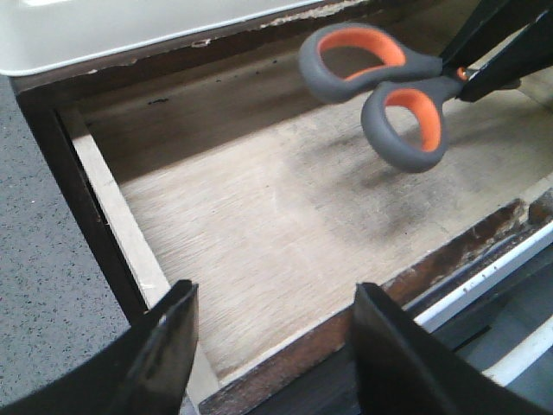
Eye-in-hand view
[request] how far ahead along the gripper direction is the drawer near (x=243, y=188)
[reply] Approx. 15 centimetres
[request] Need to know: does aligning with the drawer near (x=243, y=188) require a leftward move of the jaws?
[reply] Yes
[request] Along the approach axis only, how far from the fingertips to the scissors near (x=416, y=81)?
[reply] Approx. 12 centimetres
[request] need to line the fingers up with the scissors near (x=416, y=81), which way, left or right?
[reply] Right
